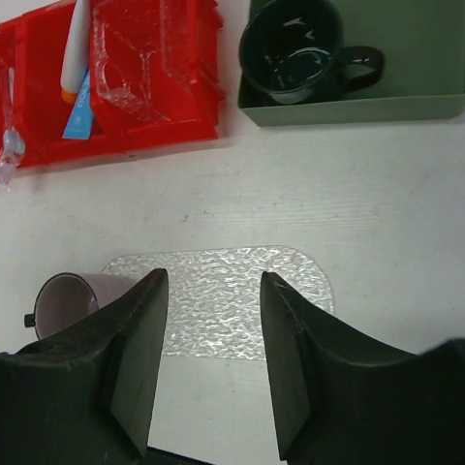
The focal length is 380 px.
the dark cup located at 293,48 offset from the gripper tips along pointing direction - 30.4 cm.
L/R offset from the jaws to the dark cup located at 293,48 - 7.7 cm right.
